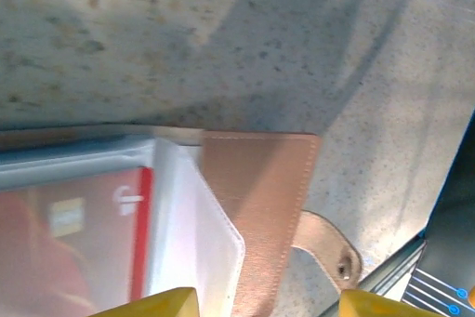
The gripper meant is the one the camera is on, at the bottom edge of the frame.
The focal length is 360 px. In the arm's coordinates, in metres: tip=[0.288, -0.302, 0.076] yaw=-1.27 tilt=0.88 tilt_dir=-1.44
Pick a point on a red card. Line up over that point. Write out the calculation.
Red card: at (59, 231)
Going straight down, the gripper lands at: (151, 220)
Error right in the image ≈ -0.026 m
Error up in the image ≈ 0.013 m (measured in the arm's xy plane; from this camera angle, the point appears below the landing spot)
Image right, in the arm's axes = (cos(yaw), sin(yaw)) = (cos(-1.27), sin(-1.27)) = (0.296, -0.955)
Image up, in the arm's axes = (-sin(yaw), cos(yaw)) = (0.955, 0.296)
Move = error right * image right + error up * image up = -0.026 * (0.296, -0.955) + 0.013 * (0.955, 0.296) = (0.005, 0.029) m
Target = tip + move = (0.288, -0.302) + (0.005, 0.029) = (0.293, -0.273) m
Distance to move = sqrt(0.005^2 + 0.029^2) = 0.029 m
Lined up before moving (within 0.02 m)? 0.029 >= 0.02, so no
